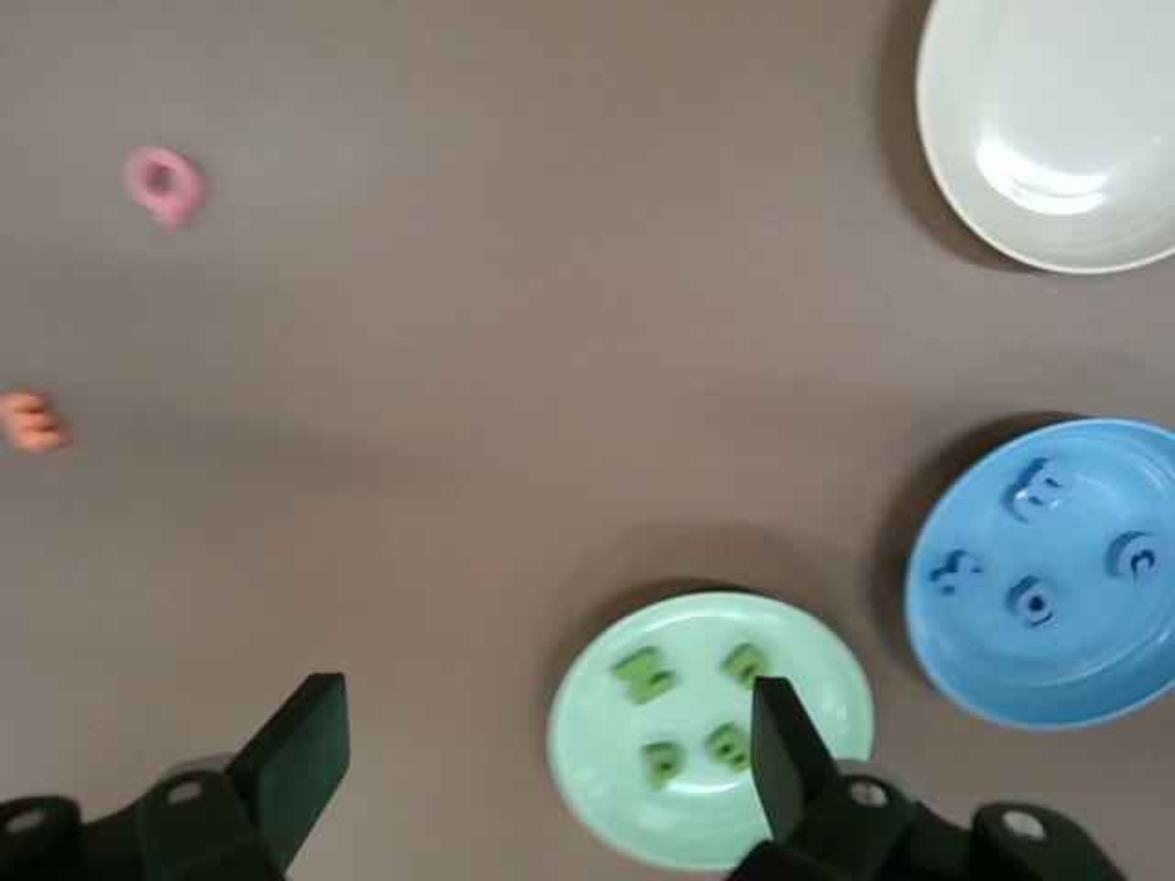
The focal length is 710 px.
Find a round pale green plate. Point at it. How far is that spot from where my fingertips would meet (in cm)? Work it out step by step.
Where the fingertips would meet: at (548, 717), depth ≈ 16.4 cm
Round pale green plate: at (704, 821), depth ≈ 47.6 cm
Forward = object depth - fingertip depth = 47.6 - 16.4 = 31.2 cm
Right of the fingertips ≈ 8.5 cm
Down from the fingertips ≈ 18.9 cm
Total distance = √(forward² + right² + down²) = √(31.2² + 8.5² + 18.9²) = 37.5 cm
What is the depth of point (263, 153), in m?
0.38
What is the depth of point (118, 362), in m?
0.41
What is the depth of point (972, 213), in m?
0.37
